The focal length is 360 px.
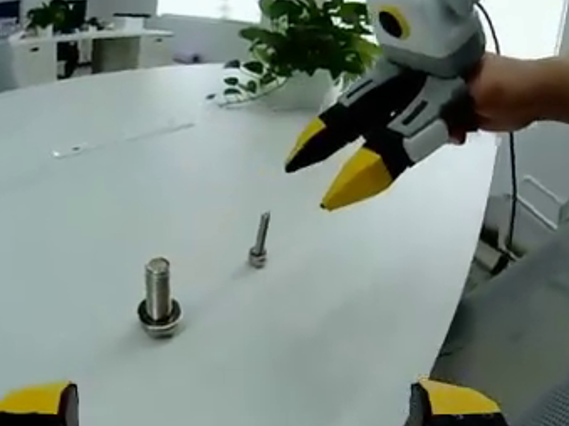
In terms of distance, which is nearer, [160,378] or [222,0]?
[160,378]

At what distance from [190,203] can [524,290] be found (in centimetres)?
41.2

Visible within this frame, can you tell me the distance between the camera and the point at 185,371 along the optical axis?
242 millimetres

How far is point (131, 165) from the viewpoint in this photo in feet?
1.650

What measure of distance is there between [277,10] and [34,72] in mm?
1931

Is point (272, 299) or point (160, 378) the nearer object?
point (160, 378)

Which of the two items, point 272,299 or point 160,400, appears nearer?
point 160,400

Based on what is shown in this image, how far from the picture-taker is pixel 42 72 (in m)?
1.875

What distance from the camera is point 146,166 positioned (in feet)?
1.672

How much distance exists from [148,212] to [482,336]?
0.406 meters

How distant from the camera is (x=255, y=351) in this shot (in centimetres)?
27.5

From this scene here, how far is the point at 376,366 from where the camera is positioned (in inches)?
11.35

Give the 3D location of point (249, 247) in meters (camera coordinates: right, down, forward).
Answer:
(-0.039, 0.038, 0.393)

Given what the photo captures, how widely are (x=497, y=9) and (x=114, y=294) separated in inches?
111.94

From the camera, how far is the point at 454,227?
1.873ft

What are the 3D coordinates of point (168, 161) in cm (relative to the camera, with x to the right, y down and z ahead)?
(-18.1, -8.3, 53.8)

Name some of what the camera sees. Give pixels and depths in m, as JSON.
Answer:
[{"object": "large bolt", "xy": [158, 296], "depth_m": 0.243}]

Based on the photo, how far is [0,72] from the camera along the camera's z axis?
2.591 feet
